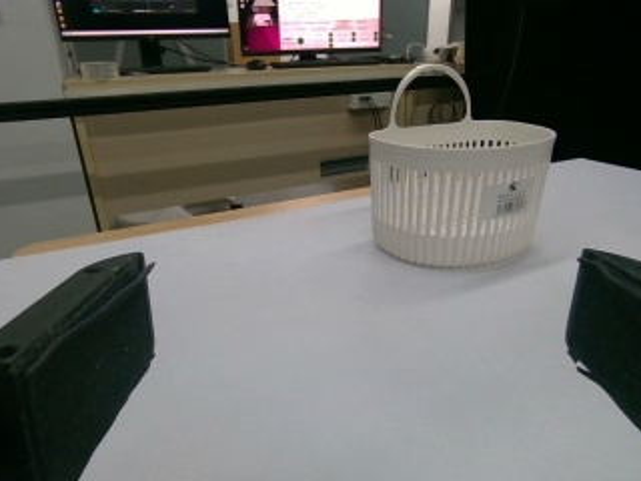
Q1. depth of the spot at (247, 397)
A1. 23.2 centimeters or so.

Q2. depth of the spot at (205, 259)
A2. 39.5 centimeters or so.

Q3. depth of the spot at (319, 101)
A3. 157.5 centimeters or so.

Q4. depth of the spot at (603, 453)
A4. 19.4 centimeters or so.

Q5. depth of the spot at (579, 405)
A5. 22.1 centimeters or so.

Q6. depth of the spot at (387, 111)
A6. 170.0 centimeters or so.

